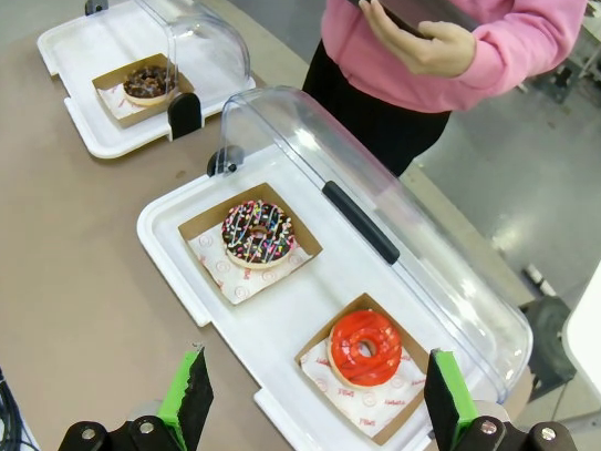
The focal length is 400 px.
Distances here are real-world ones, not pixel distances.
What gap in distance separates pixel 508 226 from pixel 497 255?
24.3 cm

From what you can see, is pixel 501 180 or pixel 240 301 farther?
pixel 501 180

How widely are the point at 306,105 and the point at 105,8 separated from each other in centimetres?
64.2

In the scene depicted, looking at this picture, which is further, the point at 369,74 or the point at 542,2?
the point at 369,74

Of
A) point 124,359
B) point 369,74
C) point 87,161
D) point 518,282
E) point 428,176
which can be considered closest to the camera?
point 124,359

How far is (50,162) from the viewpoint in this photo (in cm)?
54.4

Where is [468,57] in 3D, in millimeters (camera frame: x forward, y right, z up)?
(408, 192, 197)

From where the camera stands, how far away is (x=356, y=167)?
0.386 meters

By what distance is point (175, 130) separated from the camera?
23.20 inches

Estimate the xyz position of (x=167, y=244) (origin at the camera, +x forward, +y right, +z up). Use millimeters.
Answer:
(501, -173, -23)

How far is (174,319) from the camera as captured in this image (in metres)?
0.463

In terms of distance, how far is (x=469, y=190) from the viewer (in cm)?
206.9

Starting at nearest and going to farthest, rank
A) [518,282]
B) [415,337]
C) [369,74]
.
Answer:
[415,337], [369,74], [518,282]

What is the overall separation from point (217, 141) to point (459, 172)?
5.991 ft

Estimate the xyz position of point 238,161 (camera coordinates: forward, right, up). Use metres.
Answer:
(0.547, -0.086, 0.089)

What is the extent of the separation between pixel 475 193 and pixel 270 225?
6.099 ft

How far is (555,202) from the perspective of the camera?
2.215 metres

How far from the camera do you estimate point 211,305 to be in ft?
1.550

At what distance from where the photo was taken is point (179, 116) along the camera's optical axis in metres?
0.577

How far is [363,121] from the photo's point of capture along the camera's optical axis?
0.824 meters

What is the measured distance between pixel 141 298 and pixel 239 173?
0.228m

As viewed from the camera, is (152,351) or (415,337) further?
(415,337)

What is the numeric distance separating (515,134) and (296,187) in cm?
246.5
